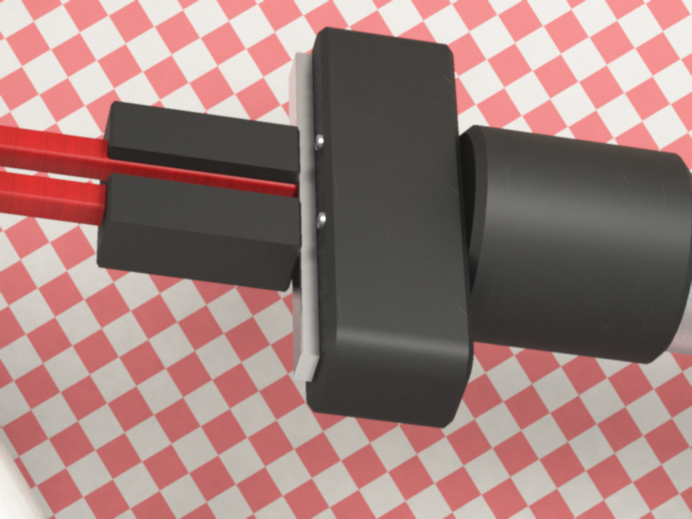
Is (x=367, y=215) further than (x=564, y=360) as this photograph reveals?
No

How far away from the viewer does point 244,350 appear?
1117 mm

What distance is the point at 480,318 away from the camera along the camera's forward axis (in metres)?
0.982

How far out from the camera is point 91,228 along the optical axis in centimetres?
112.2

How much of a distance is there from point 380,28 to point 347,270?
0.657 ft

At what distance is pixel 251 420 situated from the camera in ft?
3.652

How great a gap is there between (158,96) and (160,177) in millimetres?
145

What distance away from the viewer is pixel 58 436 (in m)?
1.111

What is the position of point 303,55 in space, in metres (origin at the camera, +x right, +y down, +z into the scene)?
(-0.014, -0.066, 1.033)

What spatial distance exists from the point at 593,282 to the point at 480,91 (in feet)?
0.563

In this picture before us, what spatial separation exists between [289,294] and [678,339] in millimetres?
174

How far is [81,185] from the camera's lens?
38.32 inches

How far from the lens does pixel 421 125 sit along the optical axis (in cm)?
100.5

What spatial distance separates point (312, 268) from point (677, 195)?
11.7 cm

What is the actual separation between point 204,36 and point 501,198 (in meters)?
0.198

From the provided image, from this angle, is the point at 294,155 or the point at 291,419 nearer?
the point at 294,155

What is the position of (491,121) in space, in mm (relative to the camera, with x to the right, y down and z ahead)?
(52, -49, 1131)

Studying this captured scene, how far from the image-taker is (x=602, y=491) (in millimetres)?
1113

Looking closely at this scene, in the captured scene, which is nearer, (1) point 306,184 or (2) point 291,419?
(1) point 306,184

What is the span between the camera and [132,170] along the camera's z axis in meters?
0.986

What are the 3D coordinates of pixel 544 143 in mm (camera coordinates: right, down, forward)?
(62, -36, 991)
